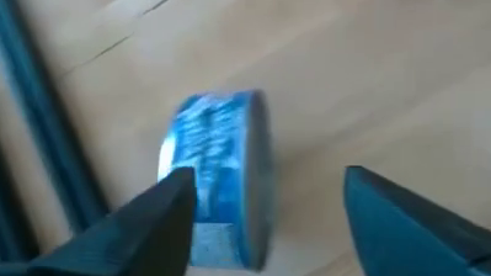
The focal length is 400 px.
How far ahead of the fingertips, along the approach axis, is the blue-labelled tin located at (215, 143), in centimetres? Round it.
Estimated 4 cm.
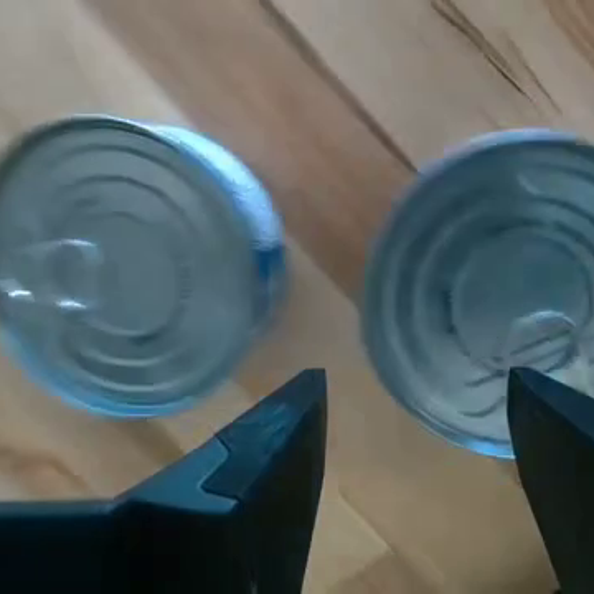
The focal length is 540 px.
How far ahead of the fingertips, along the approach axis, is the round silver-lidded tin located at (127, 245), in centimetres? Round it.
Estimated 5 cm.
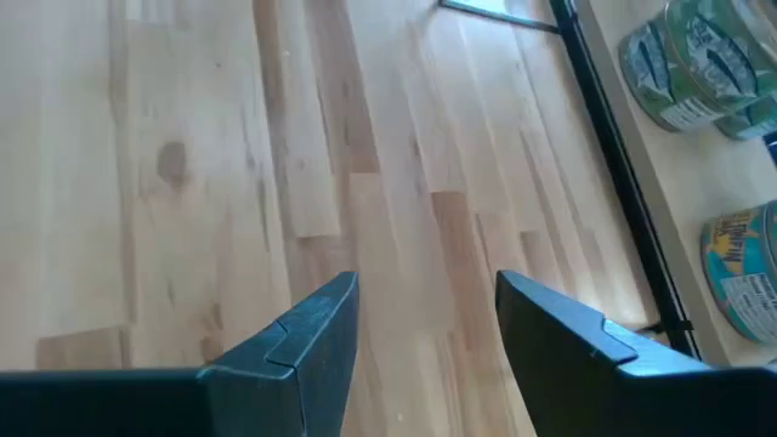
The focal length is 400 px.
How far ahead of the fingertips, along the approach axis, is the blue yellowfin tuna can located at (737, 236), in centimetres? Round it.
Estimated 12 cm.
